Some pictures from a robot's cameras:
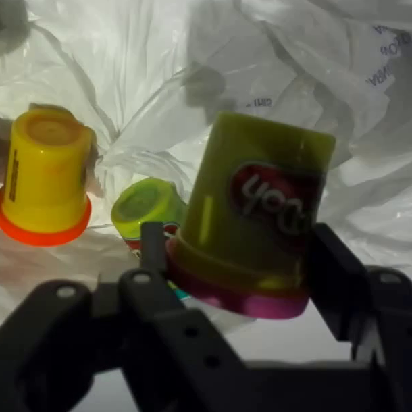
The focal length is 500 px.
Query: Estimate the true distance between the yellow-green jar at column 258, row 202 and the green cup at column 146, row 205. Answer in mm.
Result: Somewhere around 123 millimeters.
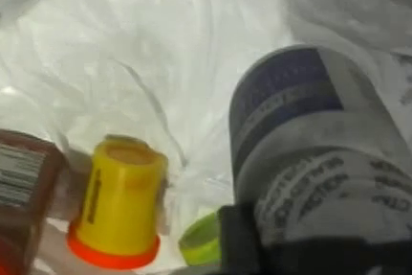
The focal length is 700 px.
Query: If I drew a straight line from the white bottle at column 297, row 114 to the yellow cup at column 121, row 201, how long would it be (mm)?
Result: They're about 206 millimeters apart.
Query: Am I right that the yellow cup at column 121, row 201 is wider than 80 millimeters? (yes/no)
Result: no
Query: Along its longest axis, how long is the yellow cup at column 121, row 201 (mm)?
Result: I'd put the yellow cup at column 121, row 201 at 70 millimeters.
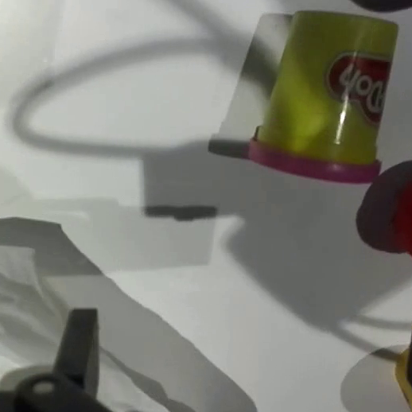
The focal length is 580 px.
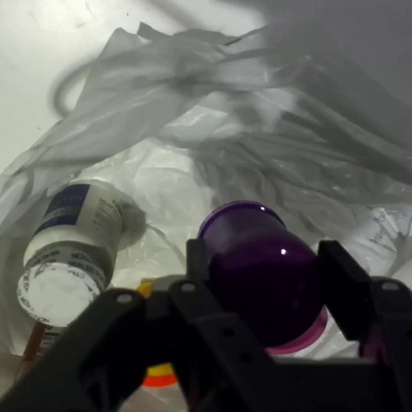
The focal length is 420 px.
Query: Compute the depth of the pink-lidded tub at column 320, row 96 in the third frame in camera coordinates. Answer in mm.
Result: Roughly 206 millimeters.
